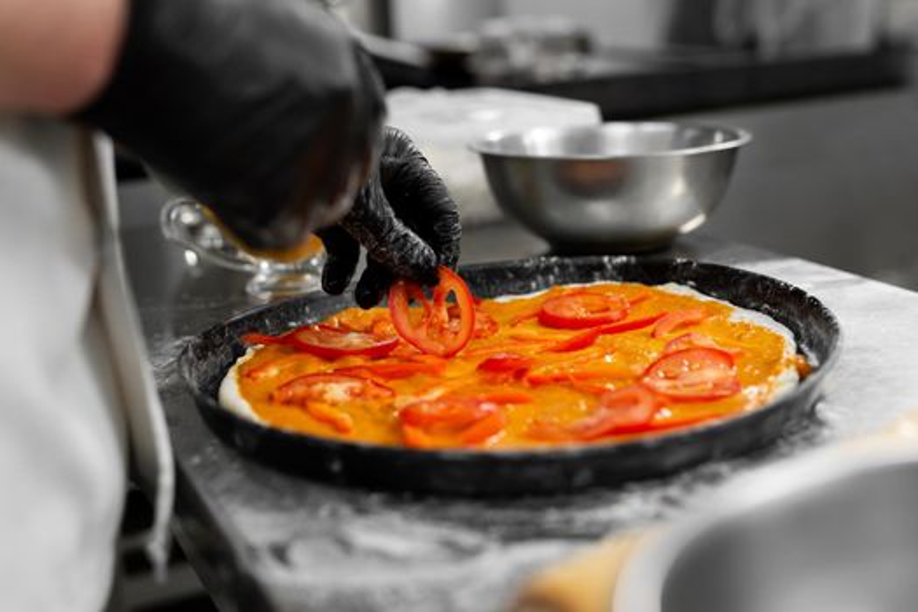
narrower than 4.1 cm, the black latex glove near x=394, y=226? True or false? false
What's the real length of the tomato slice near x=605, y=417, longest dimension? 6.3 cm
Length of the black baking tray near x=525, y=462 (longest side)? 29.4 cm
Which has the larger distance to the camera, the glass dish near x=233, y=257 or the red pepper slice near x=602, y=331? the glass dish
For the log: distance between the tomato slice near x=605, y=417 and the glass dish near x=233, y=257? 42.1 cm
